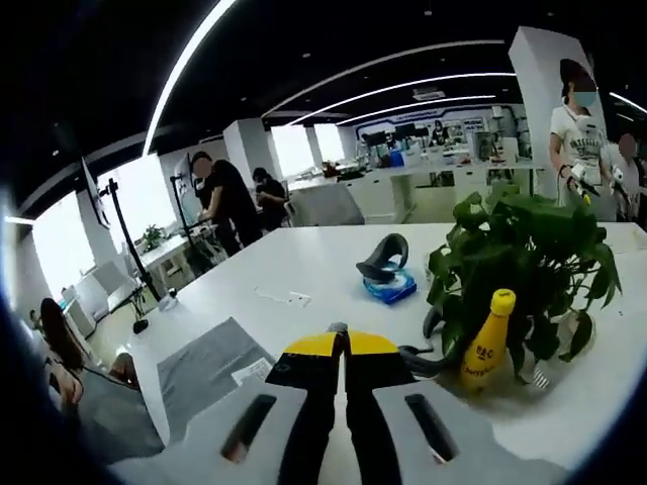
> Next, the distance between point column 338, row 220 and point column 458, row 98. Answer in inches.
233.3 in
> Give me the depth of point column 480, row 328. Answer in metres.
0.214 m
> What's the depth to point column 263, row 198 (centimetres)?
279.7 cm
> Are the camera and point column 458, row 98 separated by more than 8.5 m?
No
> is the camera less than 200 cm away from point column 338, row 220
Yes
